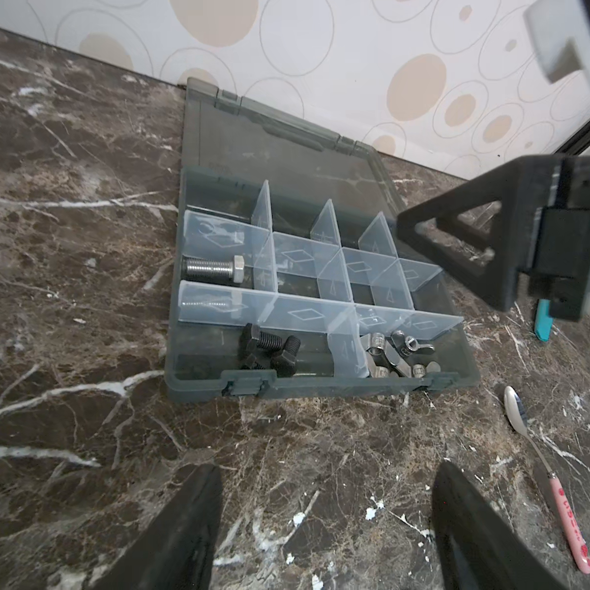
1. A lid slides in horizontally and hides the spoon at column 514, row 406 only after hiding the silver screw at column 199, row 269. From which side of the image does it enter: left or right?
Left.
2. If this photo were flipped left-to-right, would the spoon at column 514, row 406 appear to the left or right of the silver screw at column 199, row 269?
Left.
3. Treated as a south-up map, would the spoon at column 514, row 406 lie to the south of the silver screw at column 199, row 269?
No.
